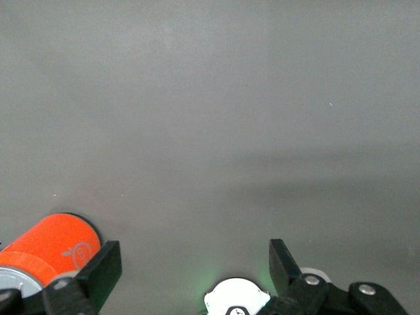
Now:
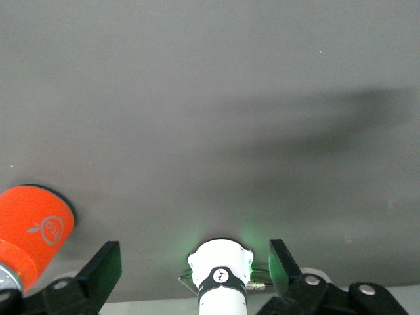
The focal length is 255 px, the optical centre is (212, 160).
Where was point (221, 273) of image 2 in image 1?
[238, 313]
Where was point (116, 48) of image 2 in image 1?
[157, 99]
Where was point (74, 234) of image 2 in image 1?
hidden
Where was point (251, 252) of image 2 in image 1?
[268, 295]
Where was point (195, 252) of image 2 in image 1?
[211, 291]
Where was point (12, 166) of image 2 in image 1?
[55, 195]
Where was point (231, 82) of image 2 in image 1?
[252, 129]
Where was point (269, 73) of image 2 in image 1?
[285, 122]
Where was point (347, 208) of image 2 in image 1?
[365, 253]
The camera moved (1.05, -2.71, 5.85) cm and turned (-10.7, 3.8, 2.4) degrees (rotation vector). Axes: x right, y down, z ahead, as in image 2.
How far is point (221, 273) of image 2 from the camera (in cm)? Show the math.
Match in image 1: (238, 313)
Lens distortion: small
Corrected for the turn = (238, 313) rotated by (10.7, -3.8, -2.4) degrees = (224, 253)
Disparity in y = 253 - 273 = -20 px
Pixels from centre = 253 - 160 = 93 px
Depth = (focal length * move down - pixels from centre * move ahead) / disparity = (255 * (-2.71) - 93 * 5.85) / (-20) = (-691.05 - 544.05) / (-20) = -1235.1 / (-20) = 61.8 cm
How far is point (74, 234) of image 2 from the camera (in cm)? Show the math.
Match in image 1: hidden, so can't triangulate
Estimated depth ~ 69.5 cm
